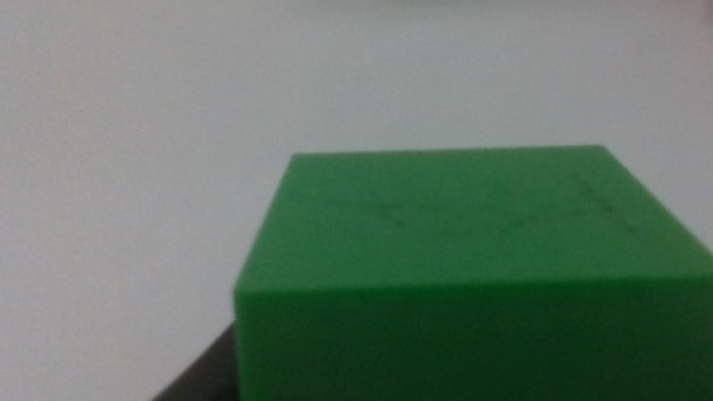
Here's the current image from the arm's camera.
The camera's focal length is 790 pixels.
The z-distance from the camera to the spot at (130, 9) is 19.6 centimeters.
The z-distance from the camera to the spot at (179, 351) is 21.9 centimeters.
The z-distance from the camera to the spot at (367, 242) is 10.5 centimeters.
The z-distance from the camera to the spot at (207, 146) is 20.6 centimeters.
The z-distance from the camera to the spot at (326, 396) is 9.2 centimeters.
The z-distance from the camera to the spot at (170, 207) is 20.9 centimeters.
